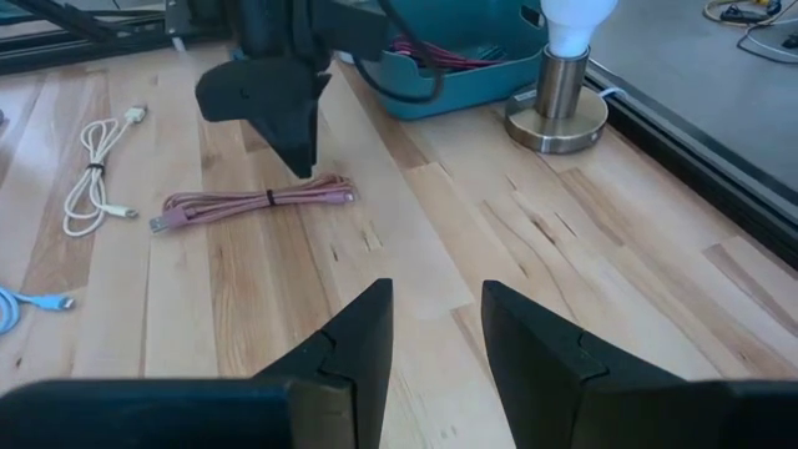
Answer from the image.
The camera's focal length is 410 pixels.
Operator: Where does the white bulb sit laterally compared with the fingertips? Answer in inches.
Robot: right 4.7in
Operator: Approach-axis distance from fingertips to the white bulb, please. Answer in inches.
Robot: 10.3in
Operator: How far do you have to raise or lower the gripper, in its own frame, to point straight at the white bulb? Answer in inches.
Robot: up 3.8in
